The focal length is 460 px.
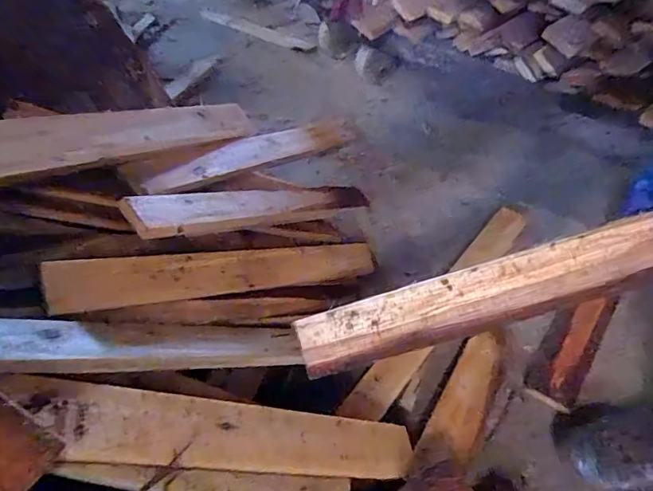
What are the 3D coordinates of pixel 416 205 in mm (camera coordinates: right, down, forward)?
(173, -77, 884)

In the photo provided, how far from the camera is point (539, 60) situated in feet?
2.721

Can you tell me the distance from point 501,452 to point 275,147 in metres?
0.561

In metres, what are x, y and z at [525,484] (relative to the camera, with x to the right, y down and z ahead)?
(0.237, 0.284, 0.551)

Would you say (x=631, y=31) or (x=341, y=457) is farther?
(x=631, y=31)

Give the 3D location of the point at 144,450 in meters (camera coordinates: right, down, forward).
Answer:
(-0.148, 0.167, 0.377)

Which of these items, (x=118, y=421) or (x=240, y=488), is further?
(x=240, y=488)

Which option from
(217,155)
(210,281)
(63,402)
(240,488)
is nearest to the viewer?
(63,402)

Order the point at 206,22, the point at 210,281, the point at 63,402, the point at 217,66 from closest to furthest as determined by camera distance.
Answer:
the point at 63,402 < the point at 210,281 < the point at 217,66 < the point at 206,22

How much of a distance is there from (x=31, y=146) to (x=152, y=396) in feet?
0.888

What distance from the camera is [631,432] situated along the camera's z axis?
1.780ft

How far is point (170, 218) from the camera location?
1.690ft

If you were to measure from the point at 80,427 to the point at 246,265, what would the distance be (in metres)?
0.272

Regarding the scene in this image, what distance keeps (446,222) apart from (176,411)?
59.6 cm

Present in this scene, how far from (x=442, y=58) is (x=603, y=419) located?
2.645 feet

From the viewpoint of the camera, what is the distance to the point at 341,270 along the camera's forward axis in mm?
722

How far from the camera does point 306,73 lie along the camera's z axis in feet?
4.209

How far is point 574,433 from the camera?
22.60 inches

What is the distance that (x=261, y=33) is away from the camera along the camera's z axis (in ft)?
4.805

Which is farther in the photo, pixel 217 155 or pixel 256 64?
pixel 256 64

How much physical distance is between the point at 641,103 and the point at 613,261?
1.681ft

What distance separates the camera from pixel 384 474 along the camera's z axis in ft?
1.660

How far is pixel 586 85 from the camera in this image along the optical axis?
0.788 m
